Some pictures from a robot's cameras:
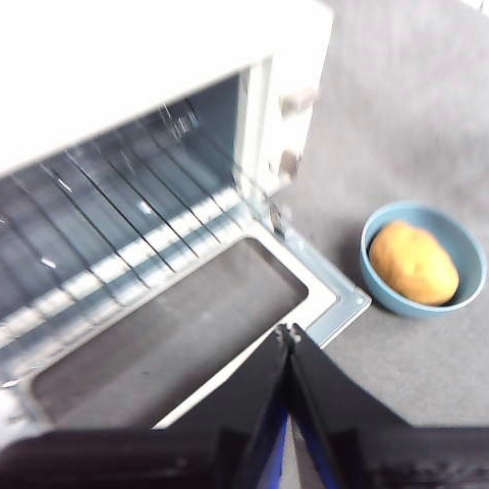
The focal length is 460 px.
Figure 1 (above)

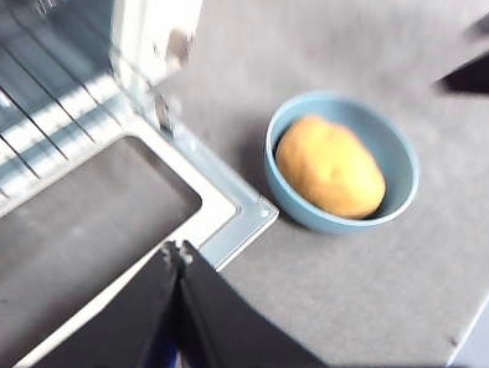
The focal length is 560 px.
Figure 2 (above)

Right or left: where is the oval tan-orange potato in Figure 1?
Right
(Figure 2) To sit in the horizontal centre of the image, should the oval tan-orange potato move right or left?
Left
